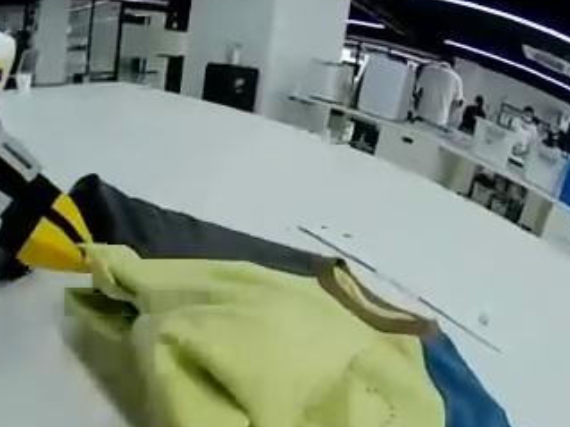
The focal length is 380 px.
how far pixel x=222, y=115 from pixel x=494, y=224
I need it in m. ~0.825 metres.
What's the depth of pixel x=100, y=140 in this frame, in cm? ~66.8 centimetres.
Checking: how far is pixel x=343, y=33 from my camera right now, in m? ~3.154 metres.
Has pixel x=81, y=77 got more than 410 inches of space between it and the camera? No.
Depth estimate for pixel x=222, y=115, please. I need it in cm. ~113.7 centimetres.
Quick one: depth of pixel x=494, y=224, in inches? ~30.0 inches.
